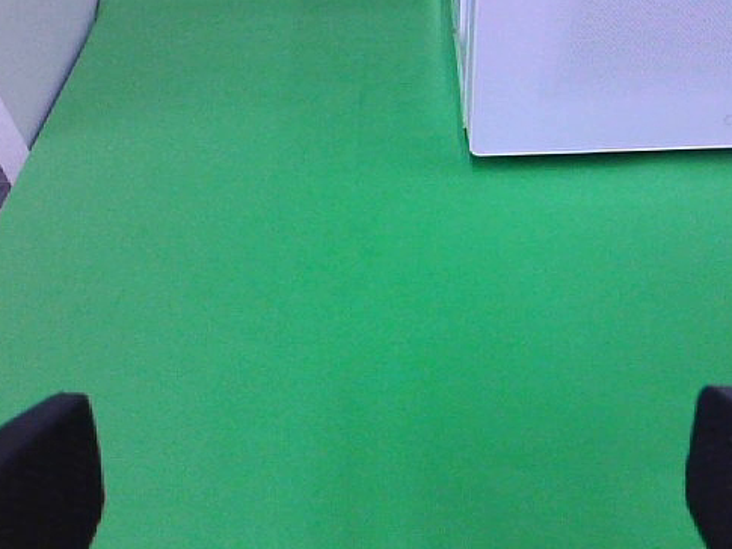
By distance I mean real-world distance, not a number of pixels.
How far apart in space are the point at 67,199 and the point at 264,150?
0.150m

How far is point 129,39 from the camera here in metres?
0.717

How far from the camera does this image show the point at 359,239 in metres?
0.503

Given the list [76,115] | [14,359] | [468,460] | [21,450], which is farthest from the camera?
[76,115]

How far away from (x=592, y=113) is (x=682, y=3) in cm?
8.7

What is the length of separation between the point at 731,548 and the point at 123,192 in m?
0.521

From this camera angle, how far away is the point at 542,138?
507 mm

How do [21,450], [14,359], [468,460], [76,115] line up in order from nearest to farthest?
[21,450], [468,460], [14,359], [76,115]

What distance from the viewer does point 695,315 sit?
1.413 feet

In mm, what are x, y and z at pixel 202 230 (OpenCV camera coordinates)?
(-114, -31, 528)

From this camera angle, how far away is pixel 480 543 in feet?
1.169

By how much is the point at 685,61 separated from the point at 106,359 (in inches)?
15.79

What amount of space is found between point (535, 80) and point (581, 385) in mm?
194

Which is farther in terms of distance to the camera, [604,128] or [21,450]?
[604,128]

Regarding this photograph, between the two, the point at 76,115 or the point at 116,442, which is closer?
the point at 116,442

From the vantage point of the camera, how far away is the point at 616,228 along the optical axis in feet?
1.581

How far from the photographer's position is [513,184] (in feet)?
1.712

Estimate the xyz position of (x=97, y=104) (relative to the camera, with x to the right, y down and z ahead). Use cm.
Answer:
(-22.9, -14.6, 64.8)

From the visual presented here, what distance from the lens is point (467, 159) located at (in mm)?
547

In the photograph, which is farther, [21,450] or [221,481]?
[221,481]

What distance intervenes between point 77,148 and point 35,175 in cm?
3.9

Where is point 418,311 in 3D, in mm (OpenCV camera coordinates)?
(32, 23, 456)

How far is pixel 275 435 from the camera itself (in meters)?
0.408
